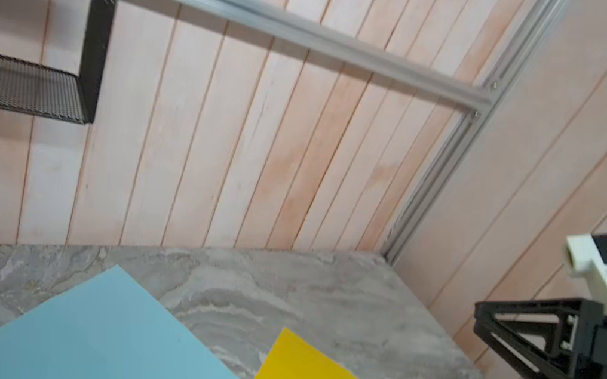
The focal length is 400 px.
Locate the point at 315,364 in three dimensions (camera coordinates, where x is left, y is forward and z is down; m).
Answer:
(-0.011, 0.574, 0.226)

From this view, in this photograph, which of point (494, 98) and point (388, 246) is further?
point (388, 246)

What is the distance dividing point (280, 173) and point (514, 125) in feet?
1.480

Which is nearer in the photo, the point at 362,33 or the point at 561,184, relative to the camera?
the point at 362,33

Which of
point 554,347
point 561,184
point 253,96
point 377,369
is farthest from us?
point 561,184

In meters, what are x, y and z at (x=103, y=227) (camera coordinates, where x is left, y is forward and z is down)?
(0.295, 0.555, 0.052)

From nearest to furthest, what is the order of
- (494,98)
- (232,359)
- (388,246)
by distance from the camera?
(232,359)
(494,98)
(388,246)

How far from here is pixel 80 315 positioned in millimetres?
459

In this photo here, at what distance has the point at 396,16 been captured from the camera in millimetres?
621

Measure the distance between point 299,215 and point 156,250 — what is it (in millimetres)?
268

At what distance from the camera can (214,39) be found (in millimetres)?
498

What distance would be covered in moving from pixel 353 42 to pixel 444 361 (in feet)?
1.652

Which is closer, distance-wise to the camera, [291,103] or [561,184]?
[291,103]

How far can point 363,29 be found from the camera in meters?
0.603

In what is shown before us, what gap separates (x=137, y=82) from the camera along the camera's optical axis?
18.65 inches

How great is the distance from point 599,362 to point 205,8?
0.465 meters

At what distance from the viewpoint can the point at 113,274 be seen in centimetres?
53.1

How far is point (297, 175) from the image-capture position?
69.9 centimetres

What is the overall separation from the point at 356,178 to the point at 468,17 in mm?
315

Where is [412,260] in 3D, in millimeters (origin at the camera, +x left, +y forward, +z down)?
(-233, 941, 147)

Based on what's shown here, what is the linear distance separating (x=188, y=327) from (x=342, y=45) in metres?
0.420

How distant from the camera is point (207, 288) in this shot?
1.941 feet

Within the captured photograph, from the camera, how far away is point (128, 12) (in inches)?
16.86
